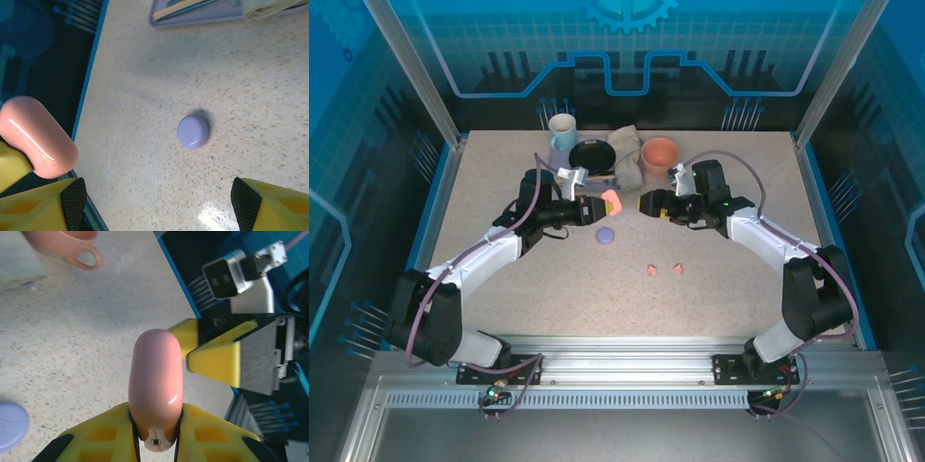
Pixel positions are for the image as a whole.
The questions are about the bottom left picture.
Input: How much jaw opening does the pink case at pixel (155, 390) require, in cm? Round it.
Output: 2 centimetres
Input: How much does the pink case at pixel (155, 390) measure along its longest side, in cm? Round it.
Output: 5 centimetres
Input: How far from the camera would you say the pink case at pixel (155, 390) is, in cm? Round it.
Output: 6 centimetres
